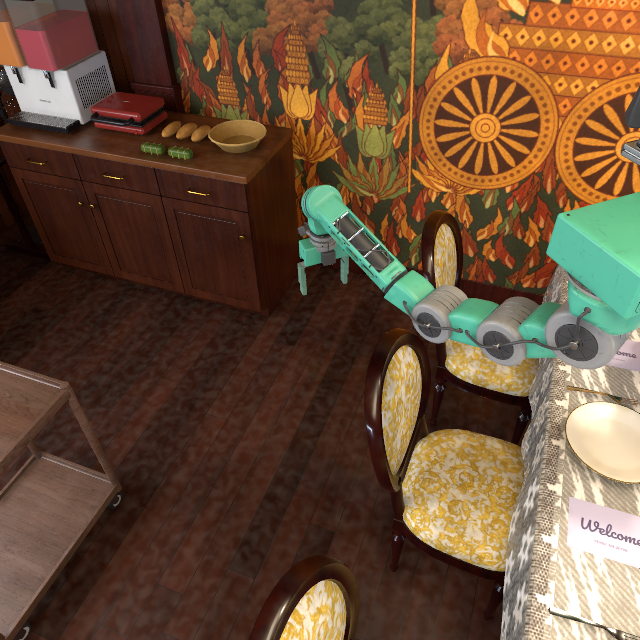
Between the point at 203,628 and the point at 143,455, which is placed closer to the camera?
the point at 203,628

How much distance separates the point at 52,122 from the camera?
2.82 meters

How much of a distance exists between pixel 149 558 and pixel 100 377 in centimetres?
102.9

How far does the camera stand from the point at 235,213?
8.589 feet

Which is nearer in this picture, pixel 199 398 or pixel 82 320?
pixel 199 398

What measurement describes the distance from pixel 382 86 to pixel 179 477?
6.499ft

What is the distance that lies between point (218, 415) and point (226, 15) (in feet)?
6.20

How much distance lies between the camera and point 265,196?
2.70 metres

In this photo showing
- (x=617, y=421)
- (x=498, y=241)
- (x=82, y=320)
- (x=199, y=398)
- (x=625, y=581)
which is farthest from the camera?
(x=82, y=320)

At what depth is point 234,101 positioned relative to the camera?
2.92 metres

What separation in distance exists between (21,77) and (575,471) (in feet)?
9.90

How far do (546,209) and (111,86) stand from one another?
2.34 metres

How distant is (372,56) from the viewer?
2.52 m

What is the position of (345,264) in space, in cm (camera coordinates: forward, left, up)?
(143.8, -6.6, 14.3)

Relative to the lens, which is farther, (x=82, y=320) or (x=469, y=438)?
(x=82, y=320)

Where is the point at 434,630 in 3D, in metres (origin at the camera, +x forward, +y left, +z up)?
(1.922, -0.395, -1.071)

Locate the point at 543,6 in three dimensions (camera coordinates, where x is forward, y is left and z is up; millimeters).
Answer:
(2158, -865, 1214)

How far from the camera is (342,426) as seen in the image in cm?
255.6

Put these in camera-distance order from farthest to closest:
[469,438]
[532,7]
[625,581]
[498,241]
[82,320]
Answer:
[82,320], [498,241], [532,7], [469,438], [625,581]

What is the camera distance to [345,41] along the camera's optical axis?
2.52m

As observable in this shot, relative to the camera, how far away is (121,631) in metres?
1.95

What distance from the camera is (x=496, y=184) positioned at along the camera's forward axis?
269.7 cm

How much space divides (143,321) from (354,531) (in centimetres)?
166.7
